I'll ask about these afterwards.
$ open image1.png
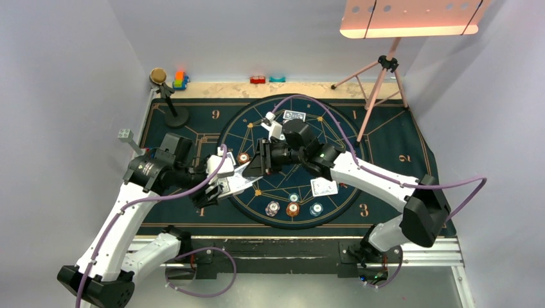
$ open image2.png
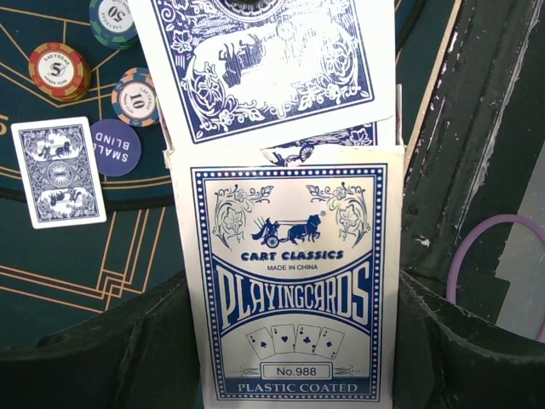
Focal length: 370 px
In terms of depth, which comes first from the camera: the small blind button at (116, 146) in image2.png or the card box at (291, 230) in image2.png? card box
